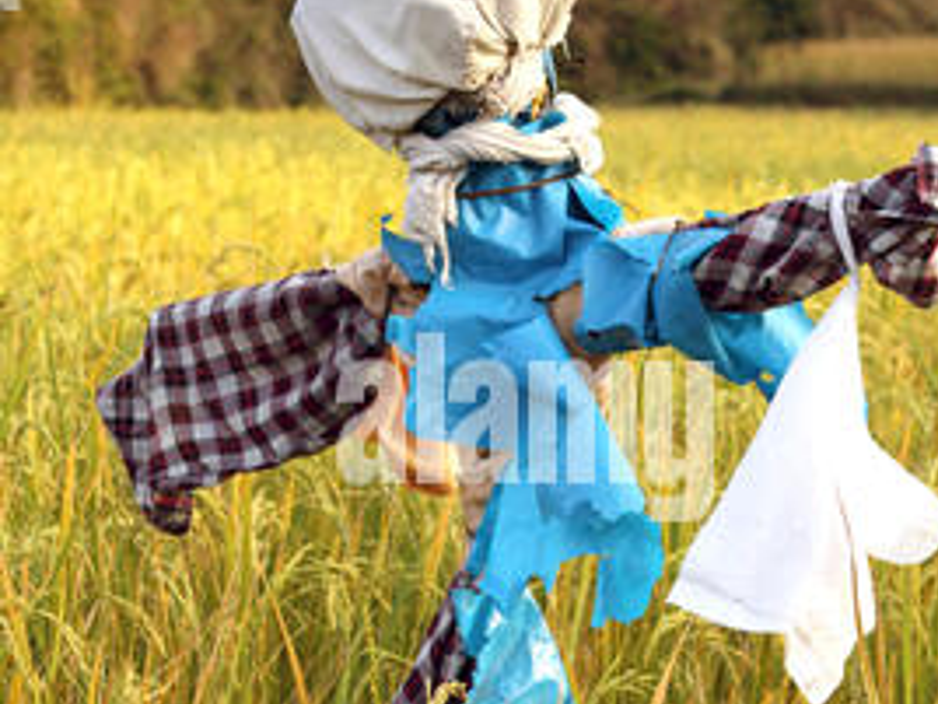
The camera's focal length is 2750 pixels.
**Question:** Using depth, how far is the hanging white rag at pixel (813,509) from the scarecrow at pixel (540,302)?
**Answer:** 0.40 metres

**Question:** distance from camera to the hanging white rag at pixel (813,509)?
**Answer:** 2.43 metres

